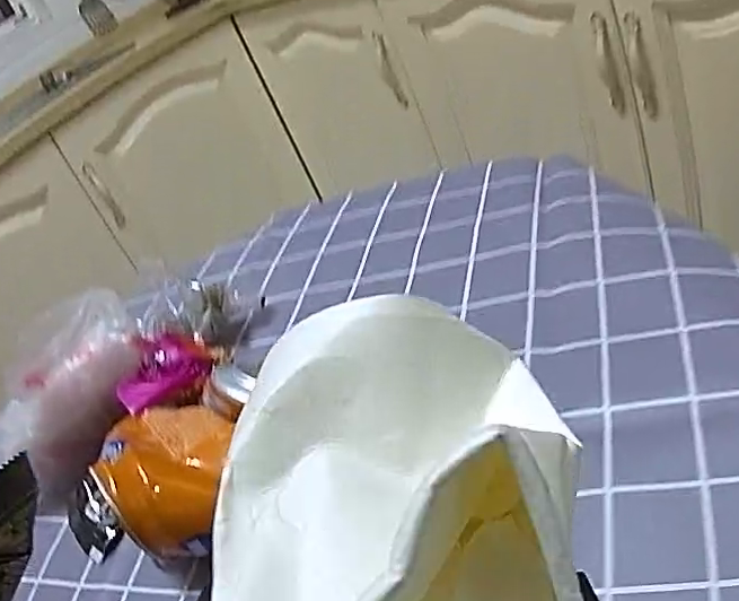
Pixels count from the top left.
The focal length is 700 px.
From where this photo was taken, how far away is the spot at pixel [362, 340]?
4.3 inches.

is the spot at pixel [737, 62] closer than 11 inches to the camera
No.

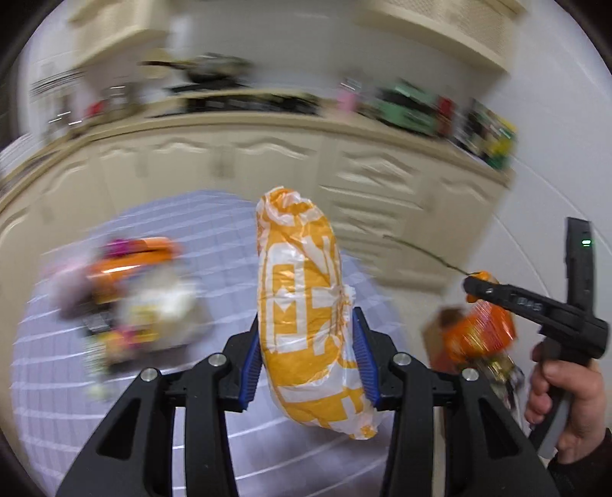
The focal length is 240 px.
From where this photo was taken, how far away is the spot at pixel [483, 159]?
31.1 inches.

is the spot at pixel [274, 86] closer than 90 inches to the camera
Yes.

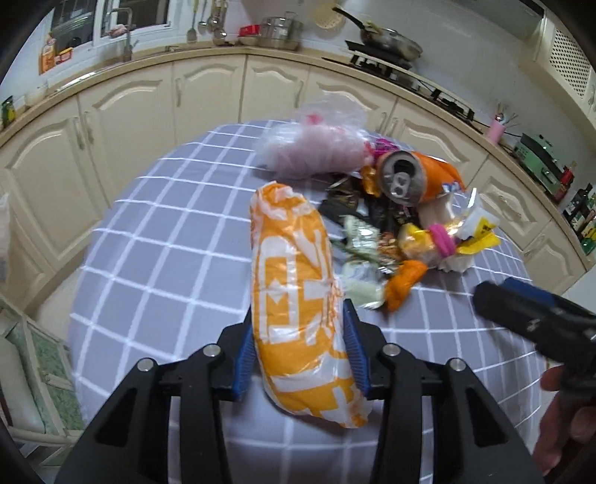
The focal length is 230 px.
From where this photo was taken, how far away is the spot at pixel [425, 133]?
27.2 inches.

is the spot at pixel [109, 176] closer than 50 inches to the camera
Yes.

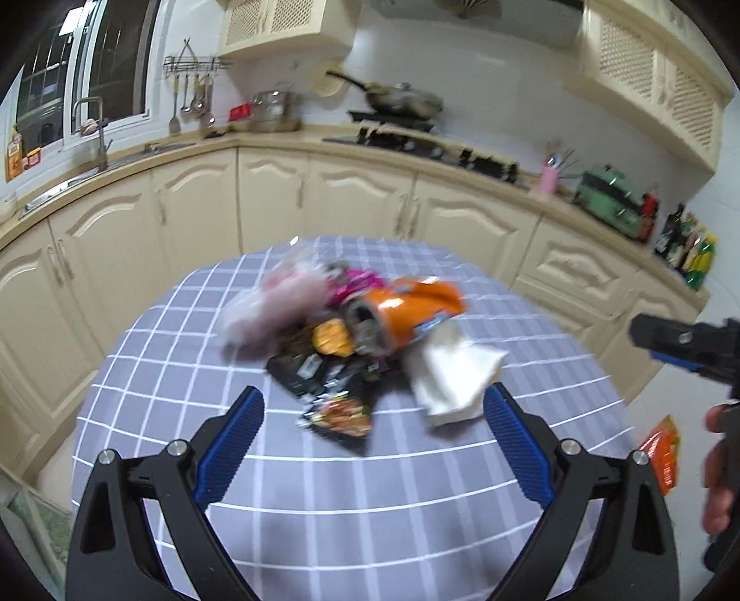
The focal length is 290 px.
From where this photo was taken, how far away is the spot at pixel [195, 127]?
46.2 inches.

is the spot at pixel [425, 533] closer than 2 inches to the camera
No.

